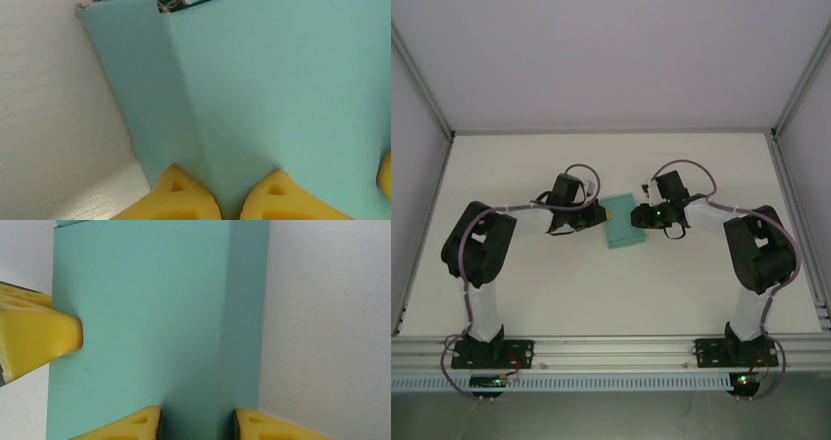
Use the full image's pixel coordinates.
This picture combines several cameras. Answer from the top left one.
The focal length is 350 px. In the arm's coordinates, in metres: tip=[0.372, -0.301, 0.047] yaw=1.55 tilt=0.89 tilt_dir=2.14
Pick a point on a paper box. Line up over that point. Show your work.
Paper box: pixel (291, 85)
Going straight down, the gripper lands at: (159, 171)
Error right in the picture ≈ 0.008 m
Error up in the picture ≈ 0.030 m
Picture right, in the arm's axes = (cos(yaw), sin(yaw)) = (cos(1.55), sin(1.55)) = (0.021, 1.000)
Picture up, in the arm's axes = (-sin(yaw), cos(yaw)) = (-1.000, 0.021)
Move = error right × picture right + error up × picture up = 0.008 × (0.021, 1.000) + 0.030 × (-1.000, 0.021) = (-0.030, 0.009) m
New position = tip + move = (0.372, -0.301) + (-0.030, 0.009) = (0.342, -0.292) m
Distance to move = √((-0.030)² + 0.009²) = 0.031 m
Lined up already (within 0.02 m)? 0.031 ≥ 0.02, so no
